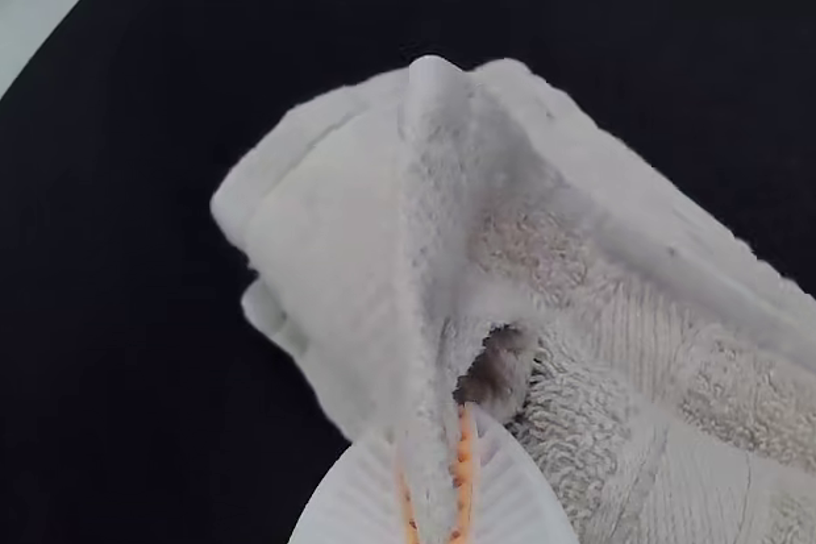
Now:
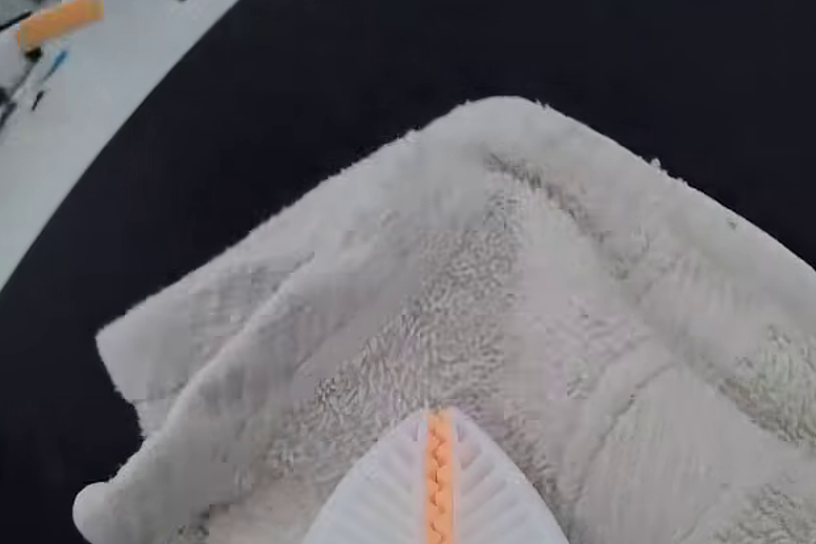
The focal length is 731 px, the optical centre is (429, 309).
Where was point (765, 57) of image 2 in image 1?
[670, 5]
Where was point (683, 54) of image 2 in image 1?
out of view
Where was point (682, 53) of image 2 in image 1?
out of view
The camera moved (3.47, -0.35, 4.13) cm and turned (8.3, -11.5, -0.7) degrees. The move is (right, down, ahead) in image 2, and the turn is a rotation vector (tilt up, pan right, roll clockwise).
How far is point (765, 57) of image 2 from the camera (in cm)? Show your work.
In image 1: (670, 5)
Lens distortion: too large to triangulate
Estimated depth ≈ 16.1 cm
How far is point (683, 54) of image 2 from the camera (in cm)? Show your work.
In image 1: out of view, so can't triangulate
Estimated depth ≈ 17.8 cm
